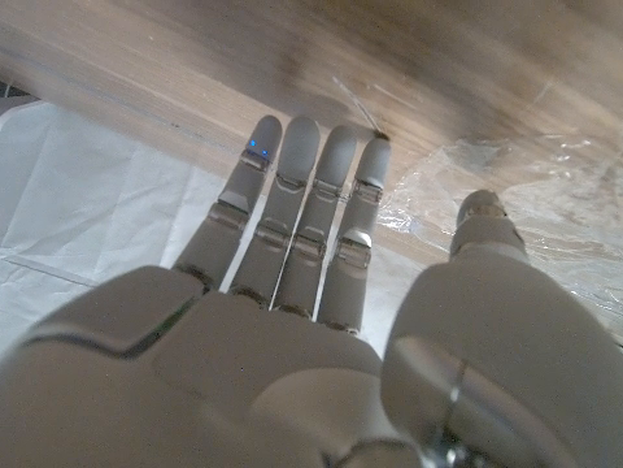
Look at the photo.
- Please identify which of the spot at (158, 165) and the spot at (38, 31) is nearest the camera.
- The spot at (38, 31).
- What's the depth of the spot at (110, 254) in this frame? [cm]
- Approx. 52.7 cm.
- At what distance from the camera does the spot at (82, 213) appear? [cm]
- Approx. 52.1 cm.
- is the spot at (495, 39) behind the spot at (565, 163) depth-wise
- No.
